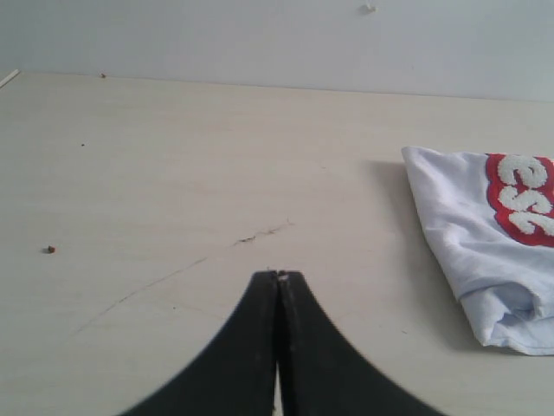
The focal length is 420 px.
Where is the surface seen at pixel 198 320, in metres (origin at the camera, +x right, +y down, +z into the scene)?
(-0.056, 0.096, 0.313)

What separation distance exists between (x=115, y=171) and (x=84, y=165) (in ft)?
0.118

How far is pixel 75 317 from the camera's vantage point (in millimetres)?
308

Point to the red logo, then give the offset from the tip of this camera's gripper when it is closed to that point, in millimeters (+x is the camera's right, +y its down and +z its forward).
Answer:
[524,200], offset (245, -20, 306)

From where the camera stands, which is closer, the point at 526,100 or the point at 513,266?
the point at 513,266

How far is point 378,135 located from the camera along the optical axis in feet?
1.858

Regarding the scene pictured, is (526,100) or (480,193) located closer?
(480,193)

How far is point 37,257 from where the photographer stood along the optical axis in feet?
1.152

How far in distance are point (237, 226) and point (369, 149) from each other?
22.1cm

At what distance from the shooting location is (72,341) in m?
0.292

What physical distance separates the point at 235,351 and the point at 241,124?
504mm

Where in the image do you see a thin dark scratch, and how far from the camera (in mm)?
(264, 233), 394 mm

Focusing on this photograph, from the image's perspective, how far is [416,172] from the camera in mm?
457

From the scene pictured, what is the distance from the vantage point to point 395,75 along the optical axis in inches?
26.50

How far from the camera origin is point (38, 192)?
0.418 m

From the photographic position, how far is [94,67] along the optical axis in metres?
0.649

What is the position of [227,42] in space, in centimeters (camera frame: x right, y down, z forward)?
(-7.1, -21.5, 63.1)

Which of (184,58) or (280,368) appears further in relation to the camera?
(184,58)

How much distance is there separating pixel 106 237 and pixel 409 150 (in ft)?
1.086

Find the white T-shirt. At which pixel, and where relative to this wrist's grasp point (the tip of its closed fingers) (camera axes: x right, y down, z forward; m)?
[467,233], offset (0.171, 0.008, 0.267)
